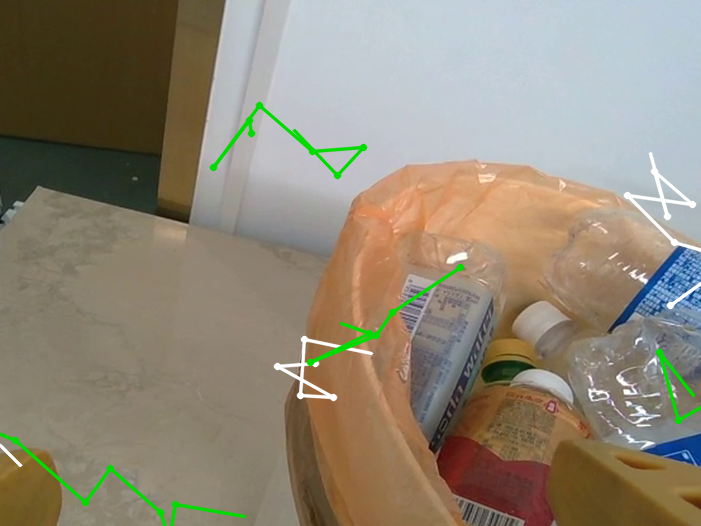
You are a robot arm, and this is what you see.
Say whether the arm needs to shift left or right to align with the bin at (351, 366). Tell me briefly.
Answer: Right for the bin at (351, 366).
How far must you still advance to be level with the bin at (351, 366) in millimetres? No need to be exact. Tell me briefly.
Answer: Around 52 mm to go.
